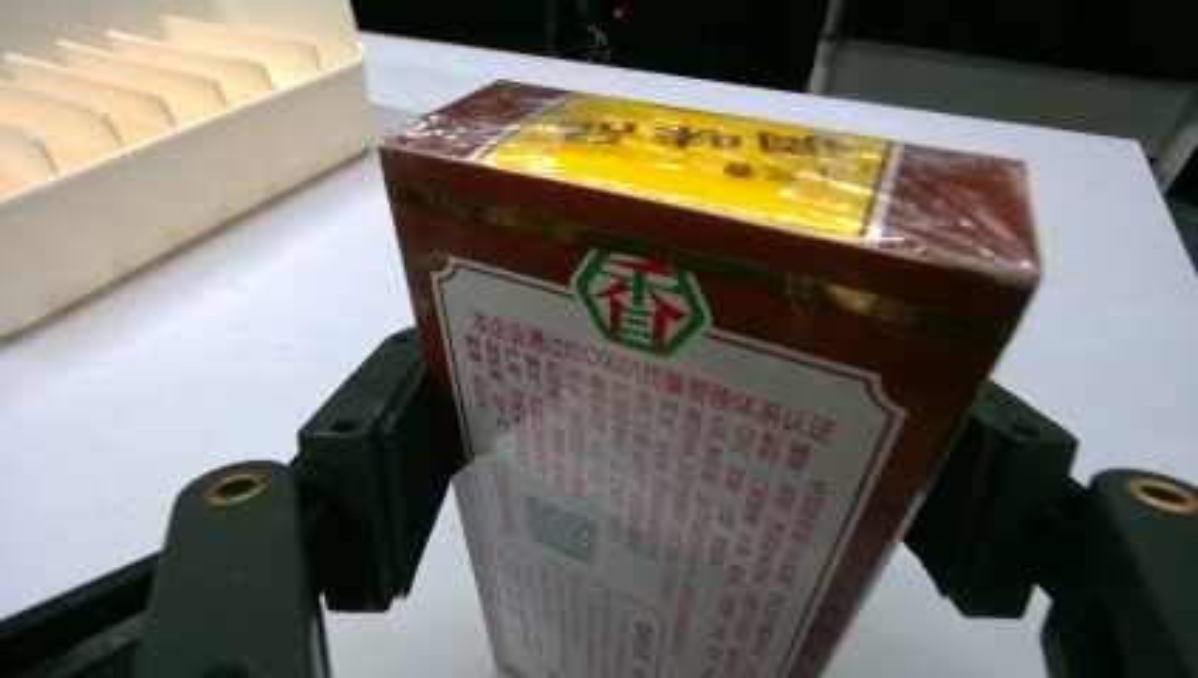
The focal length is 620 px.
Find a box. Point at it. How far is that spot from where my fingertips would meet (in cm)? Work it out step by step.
Where the fingertips would meet: at (646, 374), depth ≈ 11.2 cm
Box: at (721, 289), depth ≈ 4.8 cm
Forward = object depth − fingertip depth = 4.8 − 11.2 = -6.4 cm
Right of the fingertips ≈ 0.1 cm
Down from the fingertips ≈ -1.0 cm
Total distance = √(forward² + right² + down²) = √((-6.4)² + 0.1² + (-1.0)²) = 6.5 cm
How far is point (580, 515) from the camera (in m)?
0.075
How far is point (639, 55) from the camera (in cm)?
189.7
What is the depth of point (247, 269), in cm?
26.5
